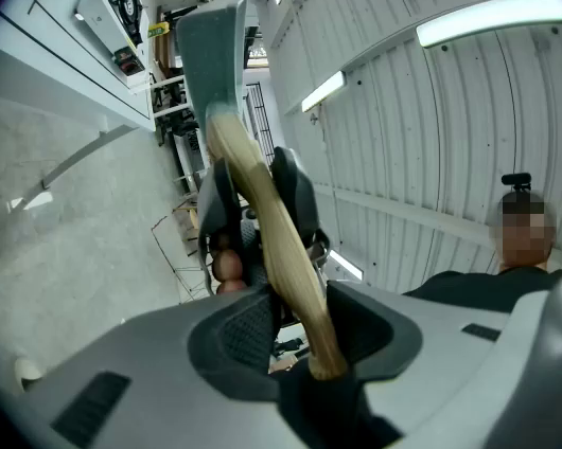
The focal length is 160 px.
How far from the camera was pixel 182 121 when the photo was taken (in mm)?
2096

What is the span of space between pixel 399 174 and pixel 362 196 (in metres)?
0.75

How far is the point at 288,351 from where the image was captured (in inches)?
142.56

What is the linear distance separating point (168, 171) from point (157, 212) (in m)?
1.03

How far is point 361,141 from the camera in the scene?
1.95 meters

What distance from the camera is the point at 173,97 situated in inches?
80.59

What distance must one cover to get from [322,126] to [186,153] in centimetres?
280.4

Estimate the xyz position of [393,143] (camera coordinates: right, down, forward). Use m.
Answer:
(1.341, -0.957, 1.480)

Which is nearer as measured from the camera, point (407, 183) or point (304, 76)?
point (407, 183)

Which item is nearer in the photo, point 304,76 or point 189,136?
point 304,76

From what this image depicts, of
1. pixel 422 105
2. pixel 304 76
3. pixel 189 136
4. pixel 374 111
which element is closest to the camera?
pixel 422 105

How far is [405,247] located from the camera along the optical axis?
1.88 m

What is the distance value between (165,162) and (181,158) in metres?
0.43

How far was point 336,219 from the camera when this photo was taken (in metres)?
3.27

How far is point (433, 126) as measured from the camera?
96.4cm

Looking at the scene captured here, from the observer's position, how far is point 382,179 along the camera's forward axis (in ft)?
6.14

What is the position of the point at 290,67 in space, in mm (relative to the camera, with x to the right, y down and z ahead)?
(92, -3476, 2579)

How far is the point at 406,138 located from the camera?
129.5 cm

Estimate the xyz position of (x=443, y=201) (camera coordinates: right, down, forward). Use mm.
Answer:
(1695, -193, 1172)

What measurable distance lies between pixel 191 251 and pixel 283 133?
360.4 cm

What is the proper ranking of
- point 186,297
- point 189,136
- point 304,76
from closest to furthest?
point 186,297 → point 304,76 → point 189,136

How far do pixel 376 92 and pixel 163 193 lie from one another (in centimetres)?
324.6
